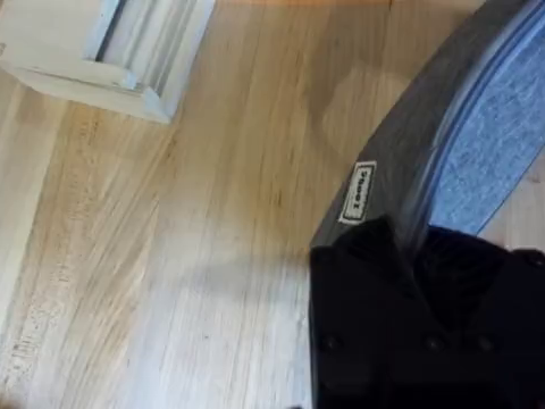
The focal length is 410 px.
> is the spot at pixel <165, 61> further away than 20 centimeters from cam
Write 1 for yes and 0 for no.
1
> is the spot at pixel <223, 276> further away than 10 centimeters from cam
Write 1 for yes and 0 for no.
1
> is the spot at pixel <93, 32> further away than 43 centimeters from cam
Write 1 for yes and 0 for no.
0
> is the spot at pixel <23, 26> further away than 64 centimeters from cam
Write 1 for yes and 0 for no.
0
